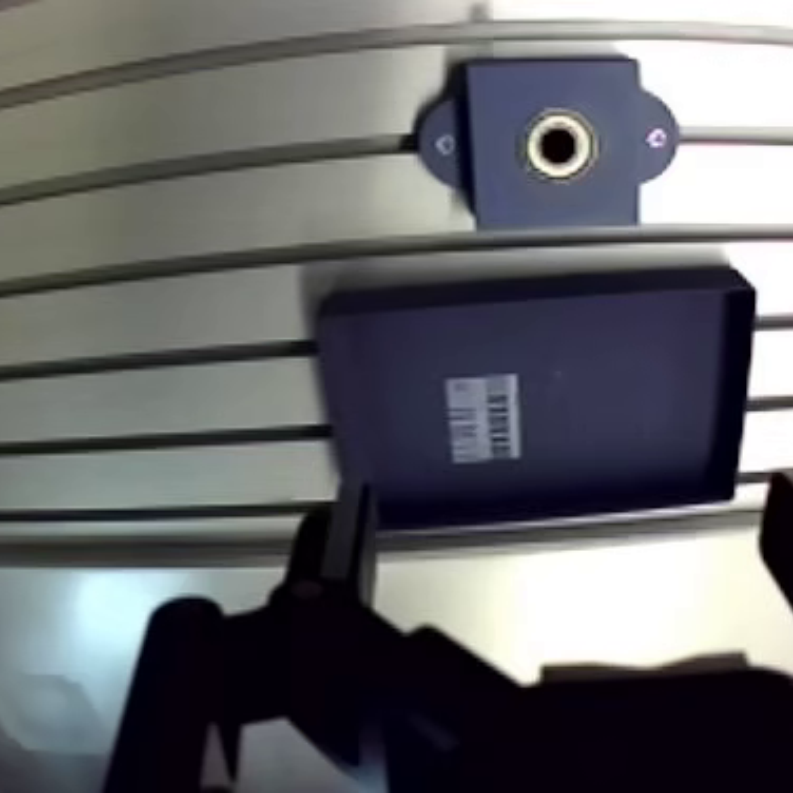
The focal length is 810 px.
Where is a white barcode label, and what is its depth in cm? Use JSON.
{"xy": [481, 418], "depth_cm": 42.1}
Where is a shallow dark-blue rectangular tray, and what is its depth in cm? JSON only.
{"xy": [648, 401], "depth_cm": 41.7}
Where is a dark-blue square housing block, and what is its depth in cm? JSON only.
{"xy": [492, 186], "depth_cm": 34.2}
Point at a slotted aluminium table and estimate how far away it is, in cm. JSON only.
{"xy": [68, 275], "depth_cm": 39.2}
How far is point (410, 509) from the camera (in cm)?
44.4
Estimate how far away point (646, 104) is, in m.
0.337
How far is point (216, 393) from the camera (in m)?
0.420
